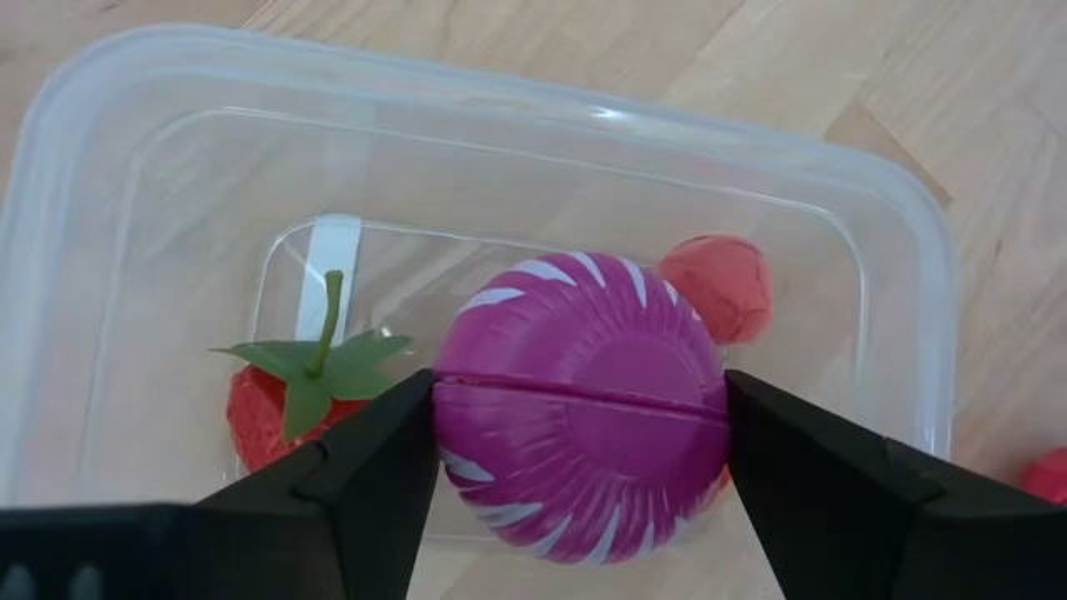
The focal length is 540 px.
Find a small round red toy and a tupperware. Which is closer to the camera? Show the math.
Small round red toy: pixel (721, 284), depth: about 13.0 cm
Tupperware: pixel (901, 250), depth: about 17.4 cm
Compare the depths: 13.0 < 17.4
Closer to the camera: small round red toy
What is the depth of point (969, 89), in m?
0.182
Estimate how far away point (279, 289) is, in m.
0.141
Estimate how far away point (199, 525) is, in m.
0.039
